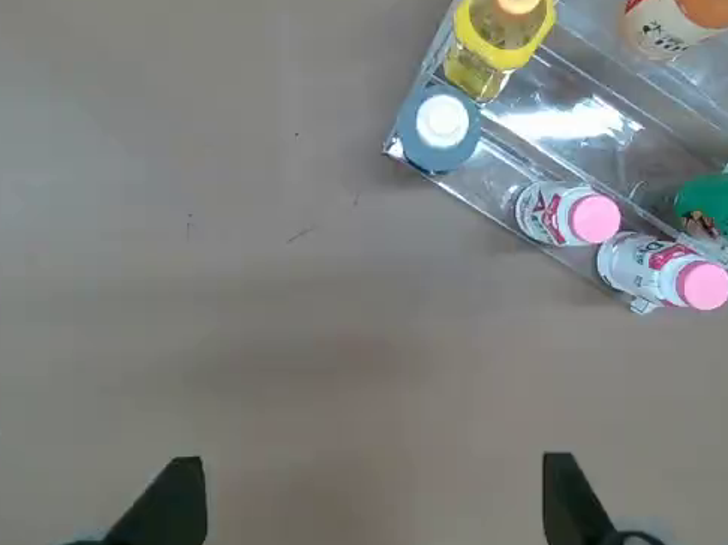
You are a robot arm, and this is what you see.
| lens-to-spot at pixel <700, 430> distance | 66.6 centimetres |
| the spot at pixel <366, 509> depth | 71.5 centimetres |
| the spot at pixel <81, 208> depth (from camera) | 68.8 centimetres |
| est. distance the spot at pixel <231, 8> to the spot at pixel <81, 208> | 28.5 centimetres |
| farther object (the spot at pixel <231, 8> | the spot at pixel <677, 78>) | the spot at pixel <231, 8> |
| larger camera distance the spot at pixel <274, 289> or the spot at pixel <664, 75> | the spot at pixel <274, 289> |
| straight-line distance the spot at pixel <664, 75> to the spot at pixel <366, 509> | 57.5 centimetres |
